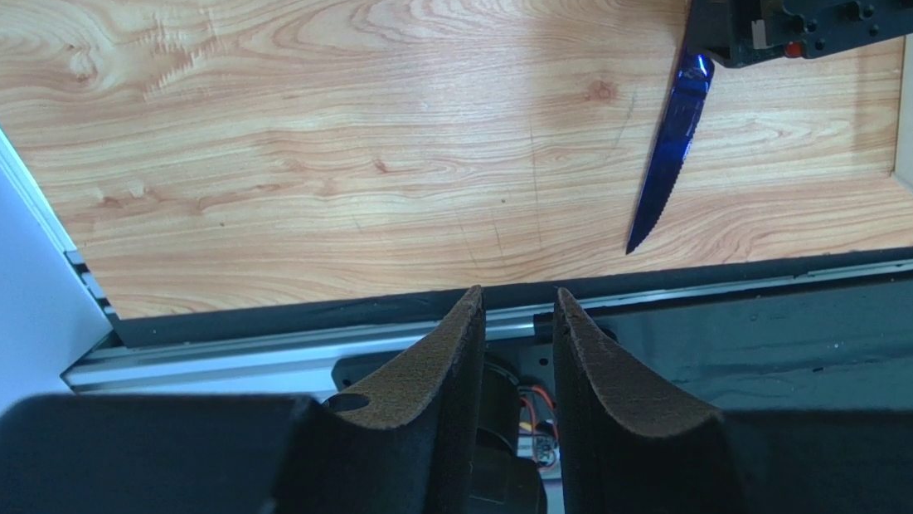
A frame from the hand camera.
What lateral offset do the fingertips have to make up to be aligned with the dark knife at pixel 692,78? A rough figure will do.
right: 0.09 m
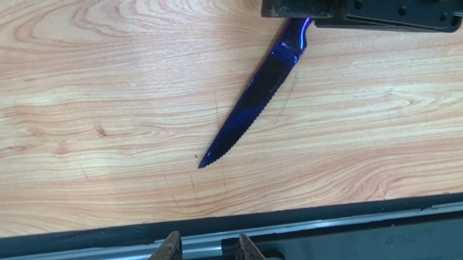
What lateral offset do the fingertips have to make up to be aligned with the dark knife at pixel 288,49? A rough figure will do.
right: 0.05 m
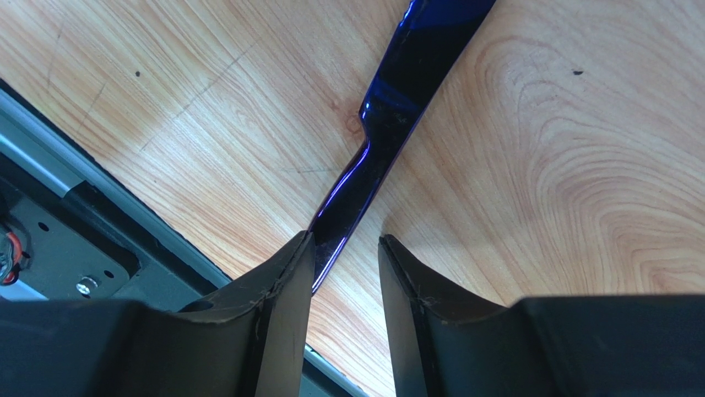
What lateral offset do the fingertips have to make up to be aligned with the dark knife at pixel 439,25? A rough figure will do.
right: 0.03 m
